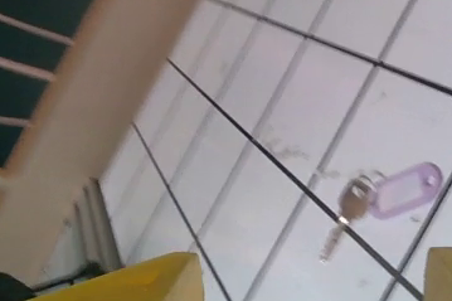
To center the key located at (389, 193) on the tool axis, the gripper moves 0.047 metres right and 0.106 metres down.
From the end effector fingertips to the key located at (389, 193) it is 0.198 metres.
